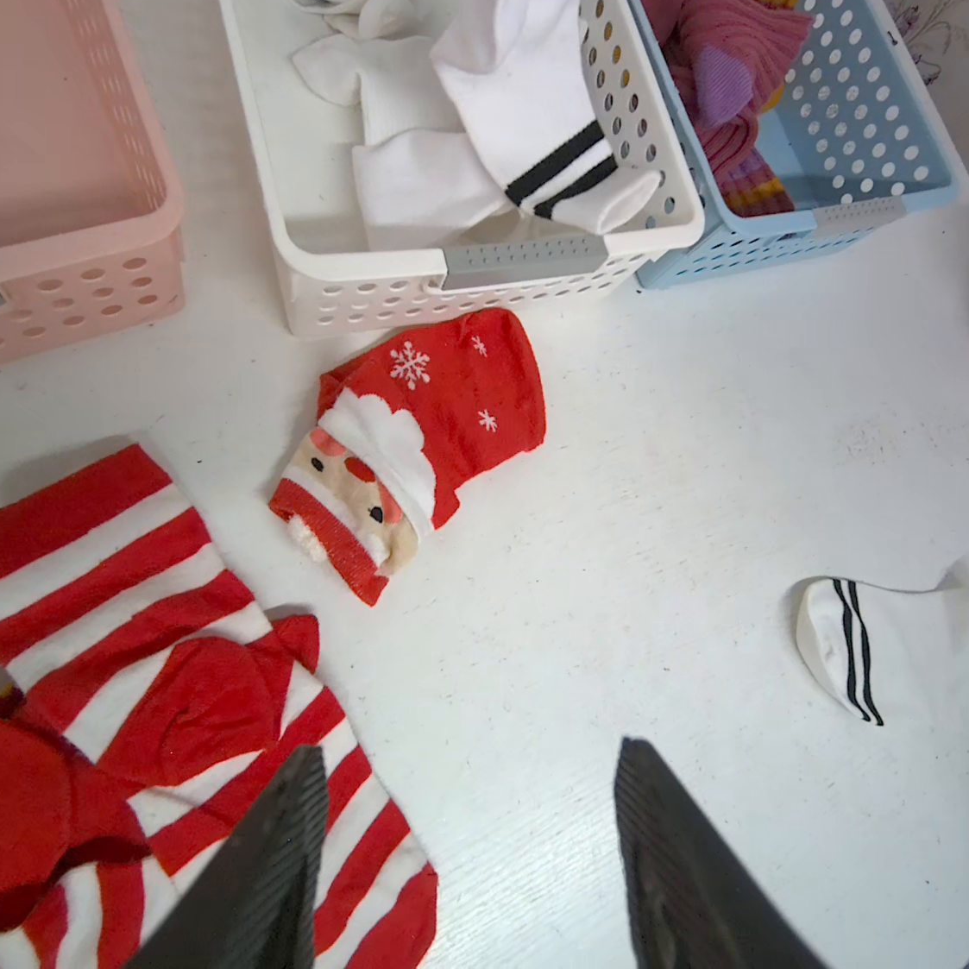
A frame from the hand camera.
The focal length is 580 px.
If someone slid the white sock seen at (897, 651) over to the white basket seen at (334, 276), would it travel up or down in the frame? up
Is the white basket seen at (334, 276) supposed to come closer to the camera or go farther from the camera to get to the white sock seen at (897, 651)? farther
Tell me: which way should the gripper move sideways to line up with the white sock seen at (897, 651), left or right? right
Across the image, toward the white basket seen at (334, 276), which way does the white sock seen at (897, 651) need to go? Left or right? left
The Santa-face sock seen at (431, 405) stays put; if you carried the white sock seen at (897, 651) there, would you move it right or left across the image? left
